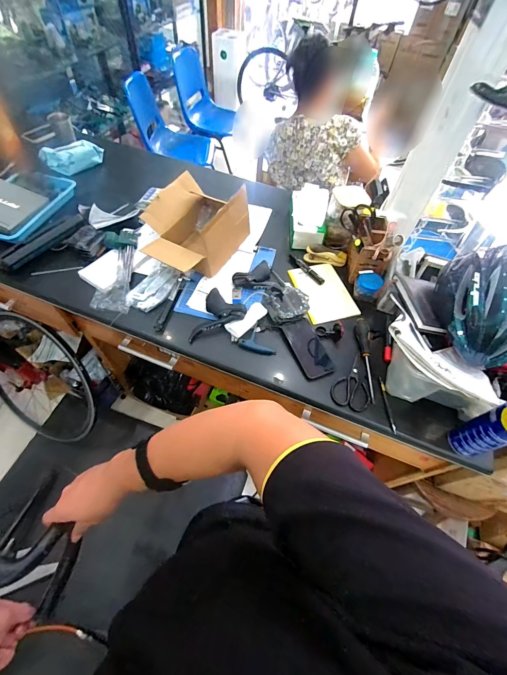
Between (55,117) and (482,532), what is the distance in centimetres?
233.9

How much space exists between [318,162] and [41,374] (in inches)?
61.95

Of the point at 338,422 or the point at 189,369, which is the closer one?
the point at 338,422

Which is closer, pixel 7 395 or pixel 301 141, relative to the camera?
pixel 301 141

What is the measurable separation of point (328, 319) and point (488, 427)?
412 mm

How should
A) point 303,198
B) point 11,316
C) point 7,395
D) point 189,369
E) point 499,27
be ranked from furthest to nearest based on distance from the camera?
point 7,395 > point 11,316 > point 303,198 > point 189,369 > point 499,27

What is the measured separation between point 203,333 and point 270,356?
7.15 inches

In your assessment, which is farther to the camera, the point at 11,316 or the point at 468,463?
the point at 11,316

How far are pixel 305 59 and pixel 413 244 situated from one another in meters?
0.962

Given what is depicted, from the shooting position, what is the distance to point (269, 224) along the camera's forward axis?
106.1cm

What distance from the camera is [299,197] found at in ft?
3.276

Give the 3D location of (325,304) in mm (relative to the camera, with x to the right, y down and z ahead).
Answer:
(205, -94, 857)

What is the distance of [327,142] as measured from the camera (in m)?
1.296

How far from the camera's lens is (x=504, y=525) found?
1110mm

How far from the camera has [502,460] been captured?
78.3cm

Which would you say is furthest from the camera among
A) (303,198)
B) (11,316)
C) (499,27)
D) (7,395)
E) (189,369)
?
(7,395)

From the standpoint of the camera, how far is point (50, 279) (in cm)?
90.3

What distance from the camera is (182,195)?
0.890 meters

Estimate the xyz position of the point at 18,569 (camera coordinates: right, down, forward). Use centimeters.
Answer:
(-30.1, 29.9, 39.0)

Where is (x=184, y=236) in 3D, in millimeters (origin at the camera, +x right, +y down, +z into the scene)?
(-217, -321, 959)

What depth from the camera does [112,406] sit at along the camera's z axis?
1490 millimetres

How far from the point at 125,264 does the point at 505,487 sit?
50.11 inches

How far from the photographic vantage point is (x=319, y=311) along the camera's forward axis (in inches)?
33.32
